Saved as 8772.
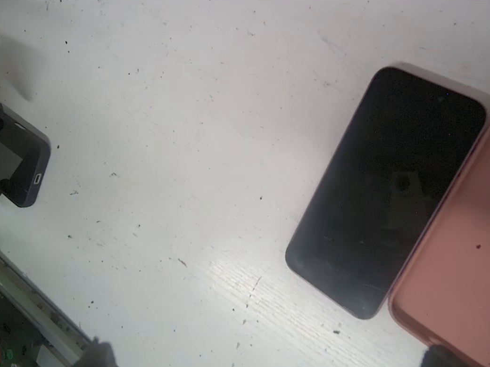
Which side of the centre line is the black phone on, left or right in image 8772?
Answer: Right
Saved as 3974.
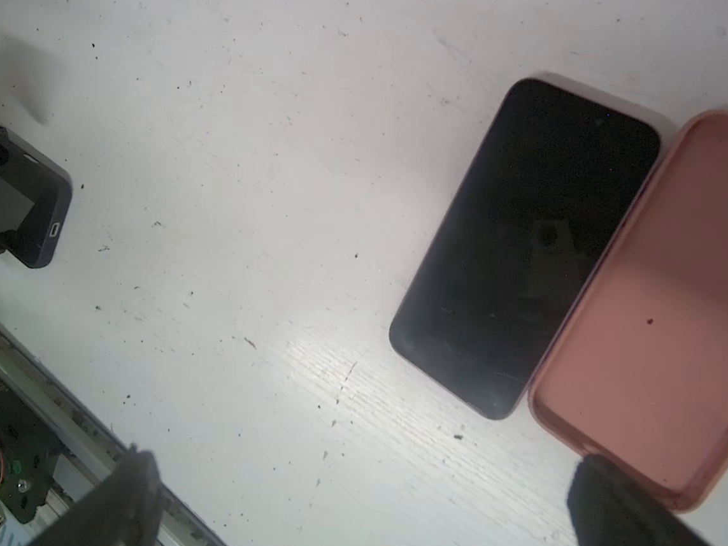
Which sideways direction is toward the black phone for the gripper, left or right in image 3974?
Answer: Right
